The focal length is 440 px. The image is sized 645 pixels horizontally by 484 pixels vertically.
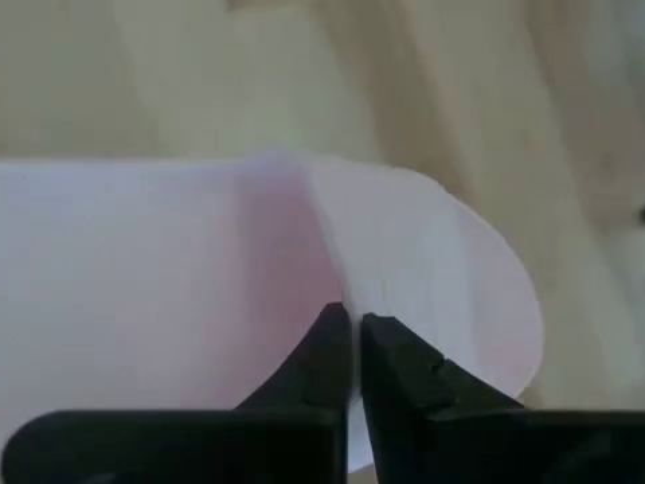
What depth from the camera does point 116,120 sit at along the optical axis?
0.15m

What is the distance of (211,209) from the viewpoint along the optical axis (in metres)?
0.15

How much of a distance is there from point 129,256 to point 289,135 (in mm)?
79

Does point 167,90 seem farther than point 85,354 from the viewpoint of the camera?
Yes

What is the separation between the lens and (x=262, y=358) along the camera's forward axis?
0.14 m

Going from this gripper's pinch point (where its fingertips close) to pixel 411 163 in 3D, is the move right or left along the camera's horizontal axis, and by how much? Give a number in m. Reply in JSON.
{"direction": "right", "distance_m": 0.033}

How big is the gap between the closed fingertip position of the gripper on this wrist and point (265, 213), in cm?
5.3

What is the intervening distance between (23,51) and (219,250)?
9.7 cm

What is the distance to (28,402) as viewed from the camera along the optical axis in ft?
0.41

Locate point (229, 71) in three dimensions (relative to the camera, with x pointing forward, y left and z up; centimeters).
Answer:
(17.0, 3.7, 6.7)

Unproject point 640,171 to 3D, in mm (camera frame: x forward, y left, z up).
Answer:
(250, -180, 40)

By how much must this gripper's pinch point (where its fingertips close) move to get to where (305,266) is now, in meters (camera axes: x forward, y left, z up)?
(0.034, 0.013, 0.011)

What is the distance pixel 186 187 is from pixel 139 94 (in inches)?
1.75

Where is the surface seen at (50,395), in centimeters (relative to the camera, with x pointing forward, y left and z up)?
(12.8, 8.3, -4.7)

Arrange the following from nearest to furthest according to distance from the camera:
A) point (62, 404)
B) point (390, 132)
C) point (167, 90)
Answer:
point (62, 404) < point (167, 90) < point (390, 132)

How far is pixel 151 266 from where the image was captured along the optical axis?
13.9 centimetres

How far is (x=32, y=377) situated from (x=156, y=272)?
4.7 cm

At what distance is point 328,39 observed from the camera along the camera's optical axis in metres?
0.19

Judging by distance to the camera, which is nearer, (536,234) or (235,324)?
(235,324)

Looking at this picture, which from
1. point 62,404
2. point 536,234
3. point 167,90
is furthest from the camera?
point 536,234

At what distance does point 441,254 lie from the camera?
15.5 centimetres

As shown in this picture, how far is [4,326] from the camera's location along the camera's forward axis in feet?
0.41

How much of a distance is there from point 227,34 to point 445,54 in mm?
103

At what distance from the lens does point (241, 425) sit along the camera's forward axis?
34 millimetres

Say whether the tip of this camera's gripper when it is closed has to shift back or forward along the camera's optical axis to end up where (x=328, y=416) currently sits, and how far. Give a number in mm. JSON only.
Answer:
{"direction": "back", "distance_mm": 74}

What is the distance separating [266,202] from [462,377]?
94 mm

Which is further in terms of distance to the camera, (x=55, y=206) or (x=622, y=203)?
(x=622, y=203)
